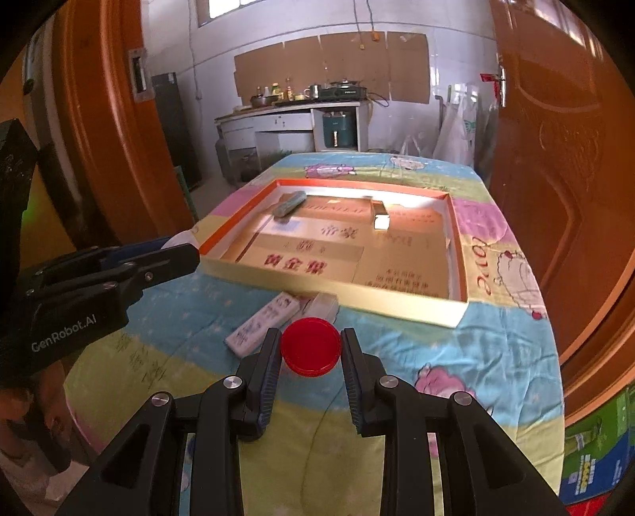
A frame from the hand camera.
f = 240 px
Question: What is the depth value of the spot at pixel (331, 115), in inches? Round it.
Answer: Depth: 60in.

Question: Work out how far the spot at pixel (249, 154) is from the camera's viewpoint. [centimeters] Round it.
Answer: The spot at pixel (249, 154) sits about 189cm away.

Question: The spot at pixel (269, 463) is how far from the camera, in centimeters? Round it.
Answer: The camera is 13cm from the spot at pixel (269, 463).

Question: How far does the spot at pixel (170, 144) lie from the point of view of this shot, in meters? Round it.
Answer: Looks like 2.05m.

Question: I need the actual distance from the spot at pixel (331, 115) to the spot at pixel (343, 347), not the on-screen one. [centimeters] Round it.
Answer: Straight line: 184cm.

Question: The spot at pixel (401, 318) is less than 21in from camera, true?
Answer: yes

